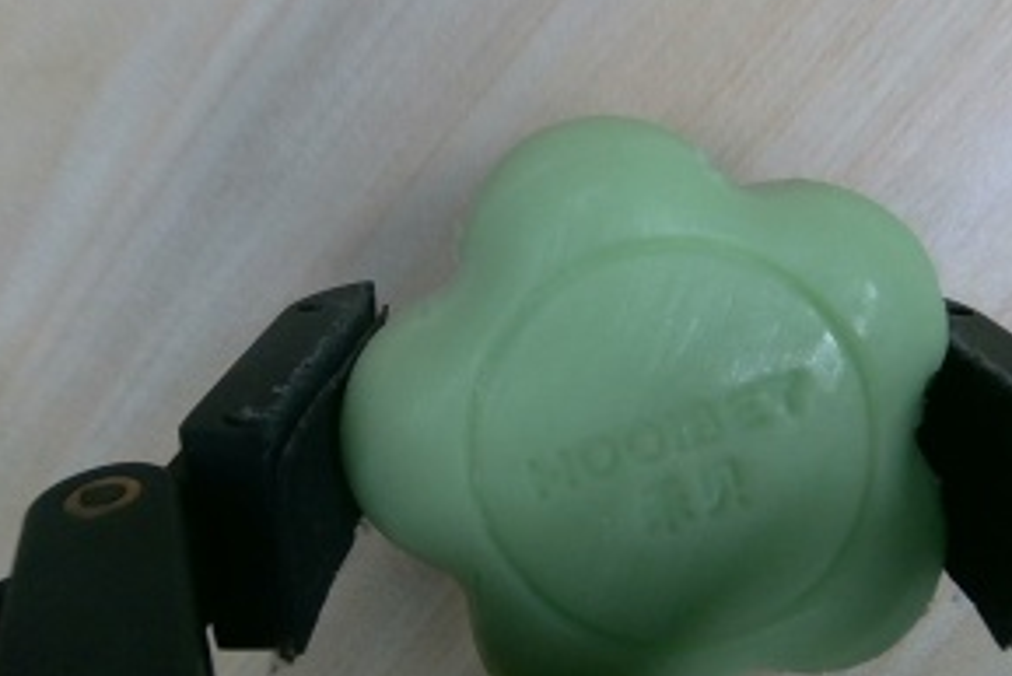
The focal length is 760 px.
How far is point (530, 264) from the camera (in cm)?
7.3
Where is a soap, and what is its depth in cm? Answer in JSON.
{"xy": [632, 418], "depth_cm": 7.3}
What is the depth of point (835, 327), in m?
0.074
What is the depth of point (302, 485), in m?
0.072
